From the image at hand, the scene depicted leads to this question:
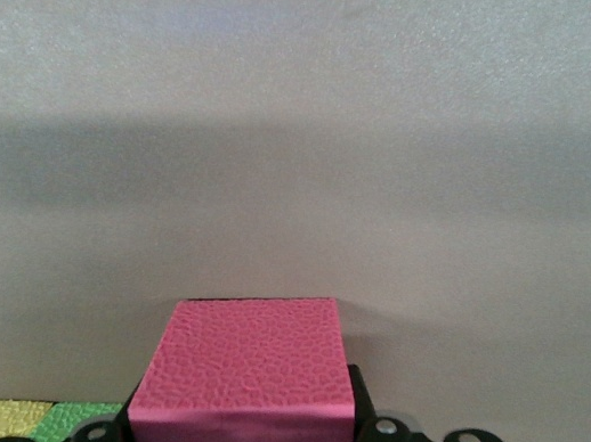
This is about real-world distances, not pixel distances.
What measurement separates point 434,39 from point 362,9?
2.5 cm

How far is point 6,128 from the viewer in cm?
15.6

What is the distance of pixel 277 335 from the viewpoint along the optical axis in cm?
14.6

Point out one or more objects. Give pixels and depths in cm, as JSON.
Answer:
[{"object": "red cube", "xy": [247, 362], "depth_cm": 13.2}]

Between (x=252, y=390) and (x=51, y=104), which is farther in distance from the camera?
(x=51, y=104)

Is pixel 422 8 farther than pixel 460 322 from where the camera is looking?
No

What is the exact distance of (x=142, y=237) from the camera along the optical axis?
16.5cm

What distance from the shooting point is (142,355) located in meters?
0.179

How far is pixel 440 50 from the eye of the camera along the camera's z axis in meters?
0.144

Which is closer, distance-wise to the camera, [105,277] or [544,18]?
[544,18]

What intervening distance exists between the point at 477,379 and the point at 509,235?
0.060m

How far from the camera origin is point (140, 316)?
17.4 cm

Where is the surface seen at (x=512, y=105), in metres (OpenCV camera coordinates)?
(0.072, -0.039, 0.148)

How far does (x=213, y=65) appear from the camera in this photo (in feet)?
0.485

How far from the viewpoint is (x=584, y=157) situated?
0.152 meters

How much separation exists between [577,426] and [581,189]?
98mm

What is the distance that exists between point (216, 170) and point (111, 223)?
0.046m

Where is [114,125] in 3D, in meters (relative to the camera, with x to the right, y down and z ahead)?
(-0.064, -0.034, 0.154)
